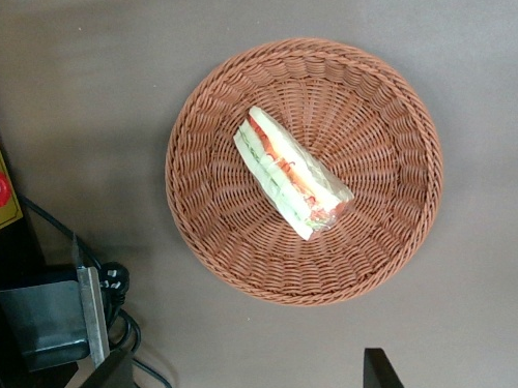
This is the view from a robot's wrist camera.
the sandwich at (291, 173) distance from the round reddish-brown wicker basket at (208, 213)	5 inches
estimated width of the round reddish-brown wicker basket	11 inches
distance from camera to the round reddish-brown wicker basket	18 inches
